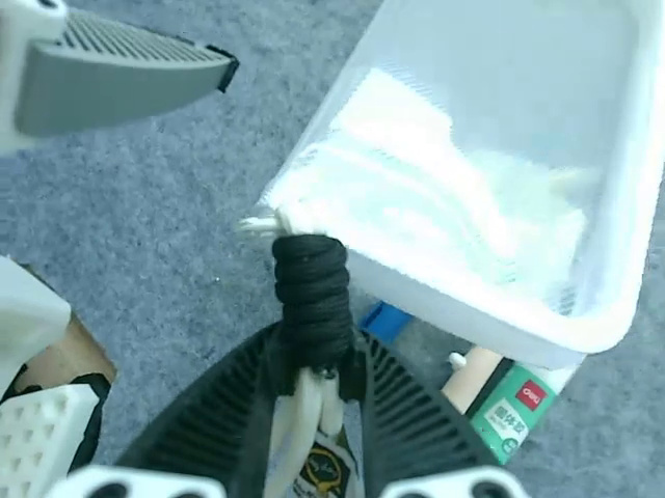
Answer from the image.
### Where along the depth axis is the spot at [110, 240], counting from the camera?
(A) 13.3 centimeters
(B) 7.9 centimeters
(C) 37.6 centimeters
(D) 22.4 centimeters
(D) 22.4 centimeters

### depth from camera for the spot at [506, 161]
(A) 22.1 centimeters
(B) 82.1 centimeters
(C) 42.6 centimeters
(A) 22.1 centimeters

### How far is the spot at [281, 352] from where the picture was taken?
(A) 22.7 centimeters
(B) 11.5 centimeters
(B) 11.5 centimeters

